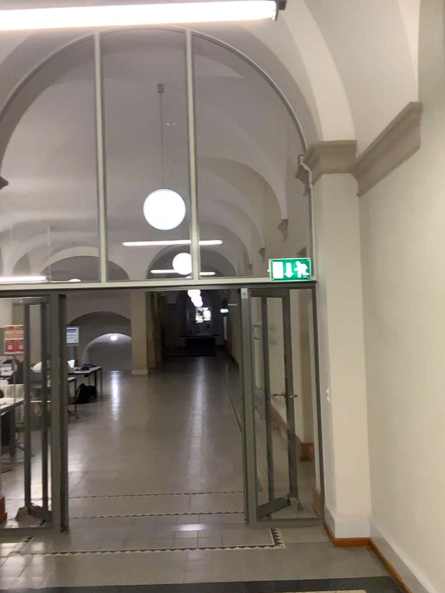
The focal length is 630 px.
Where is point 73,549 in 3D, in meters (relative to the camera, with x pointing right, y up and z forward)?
(-1.15, -1.96, 4.87)

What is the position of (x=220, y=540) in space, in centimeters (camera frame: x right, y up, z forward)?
(-1, -193, 498)

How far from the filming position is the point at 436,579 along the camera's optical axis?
3.57 m

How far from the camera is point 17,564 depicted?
183 inches

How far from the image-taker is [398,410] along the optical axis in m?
4.33

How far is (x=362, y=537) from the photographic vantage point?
4.93 metres

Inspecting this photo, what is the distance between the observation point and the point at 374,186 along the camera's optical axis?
4.84 m

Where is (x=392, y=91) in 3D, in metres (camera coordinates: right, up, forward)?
(1.11, 1.33, 4.08)

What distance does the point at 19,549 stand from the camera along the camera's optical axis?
4898mm

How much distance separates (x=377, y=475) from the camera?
4.98 m

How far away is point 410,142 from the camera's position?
3932 millimetres

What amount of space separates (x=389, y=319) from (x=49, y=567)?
9.99 ft

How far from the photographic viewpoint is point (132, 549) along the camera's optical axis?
4.85 meters
